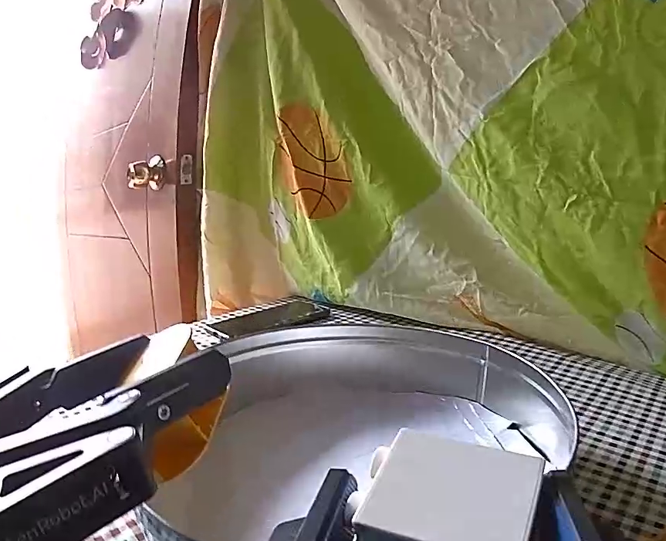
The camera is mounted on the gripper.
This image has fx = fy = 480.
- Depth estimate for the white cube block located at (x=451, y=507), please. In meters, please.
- 0.090 m
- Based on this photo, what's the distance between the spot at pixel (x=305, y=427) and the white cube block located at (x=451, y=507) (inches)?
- 10.3 in
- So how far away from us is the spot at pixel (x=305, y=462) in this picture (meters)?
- 0.296 m
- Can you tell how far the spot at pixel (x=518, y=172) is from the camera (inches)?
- 18.8 in
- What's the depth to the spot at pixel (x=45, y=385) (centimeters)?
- 16.8 cm
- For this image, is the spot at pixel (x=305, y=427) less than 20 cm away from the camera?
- no
